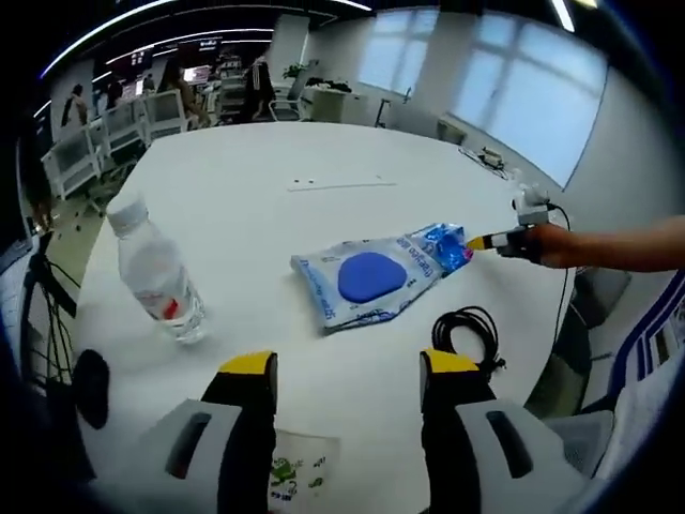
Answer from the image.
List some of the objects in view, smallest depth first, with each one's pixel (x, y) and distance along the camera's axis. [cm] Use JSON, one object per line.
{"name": "white wet wipes pack", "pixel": [320, 270], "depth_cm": 29.7}
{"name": "coiled black cable", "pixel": [475, 318], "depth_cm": 30.1}
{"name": "blue plastic wrapper", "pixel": [444, 243], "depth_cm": 39.4}
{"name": "green potted plant", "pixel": [291, 72], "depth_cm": 250.3}

